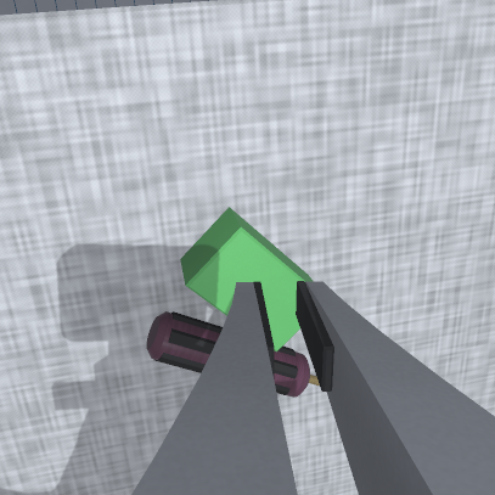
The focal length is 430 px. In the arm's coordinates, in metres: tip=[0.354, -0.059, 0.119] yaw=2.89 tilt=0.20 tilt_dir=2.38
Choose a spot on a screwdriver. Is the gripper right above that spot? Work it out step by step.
Screwdriver: pixel (198, 341)
Where the gripper would land: (218, 193)
Error right in the image ≈ -0.013 m
Error up in the image ≈ -0.060 m
Image right, in the arm's axes = (cos(yaw), sin(yaw)) = (cos(2.89), sin(2.89)) = (-0.969, 0.249)
Image up, in the arm's axes = (-sin(yaw), cos(yaw)) = (-0.249, -0.969)
Move = error right × image right + error up × image up = -0.013 × (-0.969, 0.249) + (-0.060) × (-0.249, -0.969) = (0.028, 0.055) m
Target = tip + move = (0.354, -0.059) + (0.028, 0.055) = (0.382, -0.004) m
Distance to move = √(0.028² + 0.055²) = 0.062 m
Lined up (within 0.02 m)? 0.062 ≥ 0.02, so no
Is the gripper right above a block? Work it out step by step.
Block: pixel (245, 262)
Where the gripper would land: (218, 193)
Error right in the image ≈ 0.005 m
Error up in the image ≈ -0.021 m
Image right, in the arm's axes = (cos(yaw), sin(yaw)) = (cos(2.89), sin(2.89)) = (-0.969, 0.249)
Image up, in the arm's axes = (-sin(yaw), cos(yaw)) = (-0.249, -0.969)
Move = error right × image right + error up × image up = 0.005 × (-0.969, 0.249) + (-0.021) × (-0.249, -0.969) = (0.000, 0.022) m
Target = tip + move = (0.354, -0.059) + (0.000, 0.022) = (0.354, -0.037) m
Distance to move = √(0.000² + 0.022²) = 0.022 m
Lined up (within 0.02 m)? 0.022 ≥ 0.02, so no
